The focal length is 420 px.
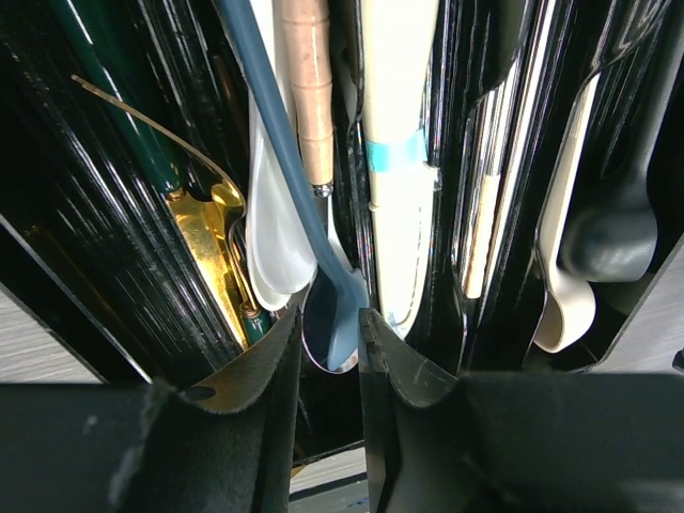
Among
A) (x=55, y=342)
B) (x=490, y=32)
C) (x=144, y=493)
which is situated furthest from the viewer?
(x=55, y=342)

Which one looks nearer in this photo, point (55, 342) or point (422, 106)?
point (422, 106)

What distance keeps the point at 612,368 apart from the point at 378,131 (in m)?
0.392

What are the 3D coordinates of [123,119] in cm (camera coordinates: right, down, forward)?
(-6.2, -4.0, 11.8)

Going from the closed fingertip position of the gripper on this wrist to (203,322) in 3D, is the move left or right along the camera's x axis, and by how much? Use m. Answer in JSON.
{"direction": "left", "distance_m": 0.061}

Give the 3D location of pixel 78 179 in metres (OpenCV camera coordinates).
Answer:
(-0.084, -0.025, 0.132)

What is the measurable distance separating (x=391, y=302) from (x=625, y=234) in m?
0.105

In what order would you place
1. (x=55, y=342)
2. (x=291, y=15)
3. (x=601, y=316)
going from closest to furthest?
(x=291, y=15) → (x=55, y=342) → (x=601, y=316)

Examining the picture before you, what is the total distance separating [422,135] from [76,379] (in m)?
0.198

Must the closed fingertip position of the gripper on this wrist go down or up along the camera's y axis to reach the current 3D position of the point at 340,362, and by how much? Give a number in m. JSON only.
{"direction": "down", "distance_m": 0.022}

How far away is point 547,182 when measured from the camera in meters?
0.178

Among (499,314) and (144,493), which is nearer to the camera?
(144,493)

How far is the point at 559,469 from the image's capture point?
0.100ft

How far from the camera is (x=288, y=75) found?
4.28 inches

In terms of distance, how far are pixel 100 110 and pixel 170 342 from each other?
0.367 ft

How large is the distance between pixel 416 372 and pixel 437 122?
0.098m

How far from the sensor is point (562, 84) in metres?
0.150

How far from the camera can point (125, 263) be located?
15.9cm

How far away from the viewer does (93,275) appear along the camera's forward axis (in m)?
0.157

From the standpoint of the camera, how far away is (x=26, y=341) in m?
0.179

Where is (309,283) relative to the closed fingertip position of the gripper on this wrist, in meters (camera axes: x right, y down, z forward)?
(-0.009, -0.009, 0.008)

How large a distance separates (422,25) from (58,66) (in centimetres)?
9.8

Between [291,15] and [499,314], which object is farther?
[499,314]

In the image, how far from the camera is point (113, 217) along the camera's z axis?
0.475 ft

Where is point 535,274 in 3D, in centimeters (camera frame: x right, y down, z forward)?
(9.9, 0.8, 21.4)

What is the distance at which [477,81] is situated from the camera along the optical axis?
142mm

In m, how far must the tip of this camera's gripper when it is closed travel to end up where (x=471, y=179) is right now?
0.078
